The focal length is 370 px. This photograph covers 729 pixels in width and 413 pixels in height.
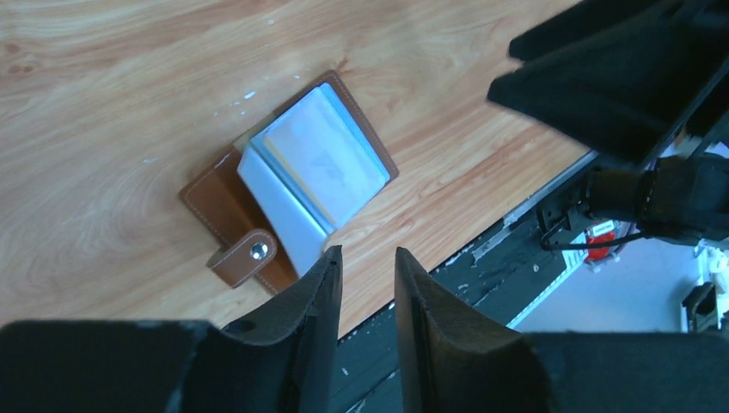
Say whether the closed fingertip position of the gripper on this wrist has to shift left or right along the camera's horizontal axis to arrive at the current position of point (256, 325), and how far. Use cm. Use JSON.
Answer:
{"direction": "left", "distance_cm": 2.1}

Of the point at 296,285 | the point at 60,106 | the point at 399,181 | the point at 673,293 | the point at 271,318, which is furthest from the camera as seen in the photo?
the point at 673,293

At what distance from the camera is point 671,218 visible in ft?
1.156

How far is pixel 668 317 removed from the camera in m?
0.630

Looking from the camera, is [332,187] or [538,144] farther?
[538,144]

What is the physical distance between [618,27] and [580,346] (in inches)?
6.65

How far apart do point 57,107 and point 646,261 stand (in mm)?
712

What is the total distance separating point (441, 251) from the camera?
0.368 meters

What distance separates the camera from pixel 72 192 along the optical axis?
22.0cm

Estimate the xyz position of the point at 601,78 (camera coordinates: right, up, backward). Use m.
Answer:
(0.101, 0.058, -0.162)

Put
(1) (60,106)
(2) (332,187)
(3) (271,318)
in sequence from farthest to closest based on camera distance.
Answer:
(2) (332,187) > (1) (60,106) > (3) (271,318)

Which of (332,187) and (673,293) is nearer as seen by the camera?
(332,187)

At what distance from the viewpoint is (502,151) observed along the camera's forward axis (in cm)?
38.9

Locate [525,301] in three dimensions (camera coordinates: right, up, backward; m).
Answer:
(0.181, -0.107, -0.434)

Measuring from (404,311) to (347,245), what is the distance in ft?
0.699

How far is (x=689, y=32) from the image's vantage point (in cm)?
13.4

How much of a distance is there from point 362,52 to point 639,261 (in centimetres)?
52.5

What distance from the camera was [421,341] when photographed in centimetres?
7.4

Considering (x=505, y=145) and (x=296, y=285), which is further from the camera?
(x=505, y=145)

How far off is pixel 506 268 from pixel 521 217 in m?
0.060

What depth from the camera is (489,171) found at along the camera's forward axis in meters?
0.385

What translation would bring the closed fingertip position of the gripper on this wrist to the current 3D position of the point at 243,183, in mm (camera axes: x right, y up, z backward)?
(-85, 36, -103)

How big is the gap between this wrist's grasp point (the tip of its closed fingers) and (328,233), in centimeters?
15.0

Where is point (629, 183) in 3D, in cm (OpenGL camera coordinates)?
(28.6, 3.0, -40.7)

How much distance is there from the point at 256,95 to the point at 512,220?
295 mm

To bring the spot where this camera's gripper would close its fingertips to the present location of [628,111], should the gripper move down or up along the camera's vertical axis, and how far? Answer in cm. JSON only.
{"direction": "up", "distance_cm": 6.1}

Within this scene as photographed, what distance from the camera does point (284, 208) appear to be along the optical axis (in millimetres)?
265
